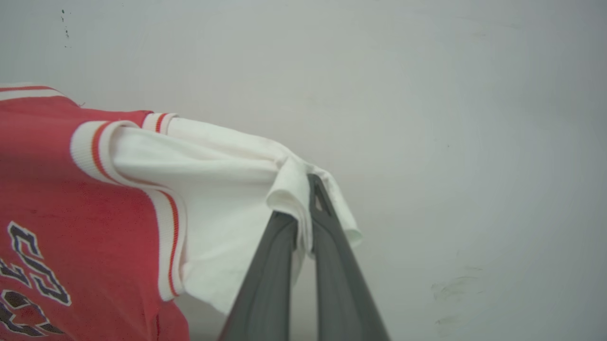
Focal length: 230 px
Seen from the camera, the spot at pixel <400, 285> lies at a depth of 408 millimeters.
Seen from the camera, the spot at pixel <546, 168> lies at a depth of 323 millimeters.
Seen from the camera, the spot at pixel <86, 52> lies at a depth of 310 millimeters.
